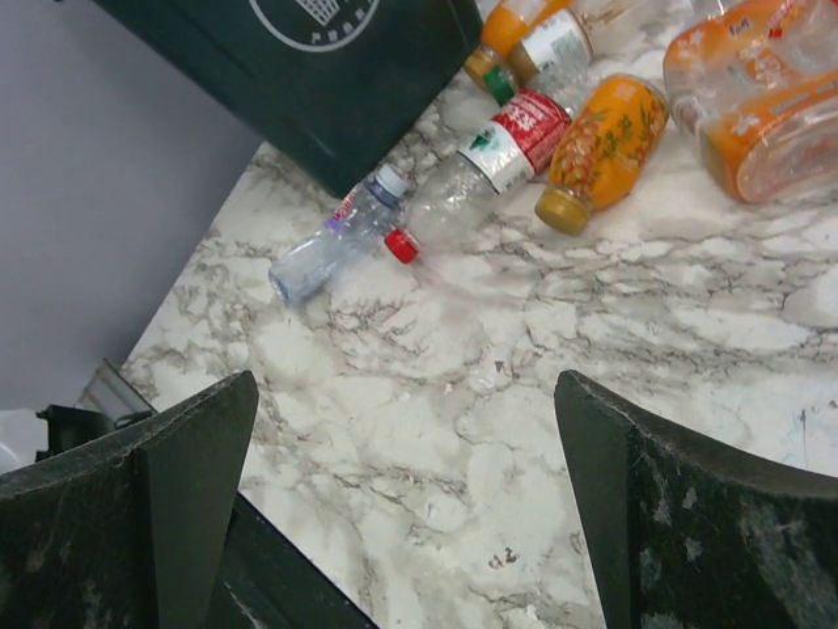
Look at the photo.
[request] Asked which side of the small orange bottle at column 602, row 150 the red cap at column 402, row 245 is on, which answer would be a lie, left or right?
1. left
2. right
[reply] 2
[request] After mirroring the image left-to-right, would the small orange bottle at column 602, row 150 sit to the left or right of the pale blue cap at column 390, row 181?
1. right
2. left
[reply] 2
